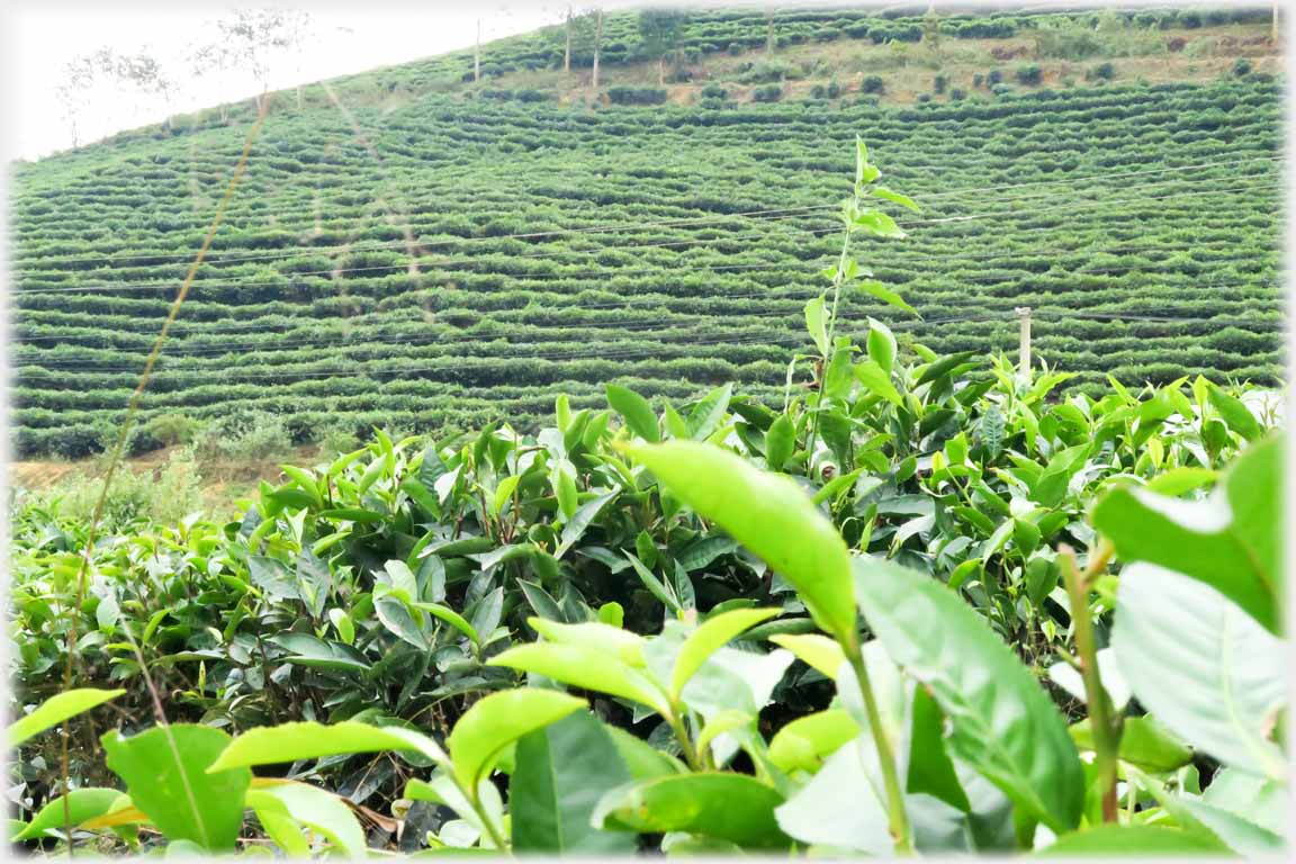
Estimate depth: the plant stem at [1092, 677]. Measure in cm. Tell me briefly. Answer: Estimated at 28.0 cm.
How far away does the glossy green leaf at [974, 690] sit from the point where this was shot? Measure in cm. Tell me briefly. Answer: Close to 28.1 cm.
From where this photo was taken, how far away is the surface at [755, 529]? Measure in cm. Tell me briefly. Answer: Depth: 28.0 cm.
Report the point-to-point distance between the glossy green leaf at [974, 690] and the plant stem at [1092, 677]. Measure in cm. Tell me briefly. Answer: Around 2.8 cm, point to point.
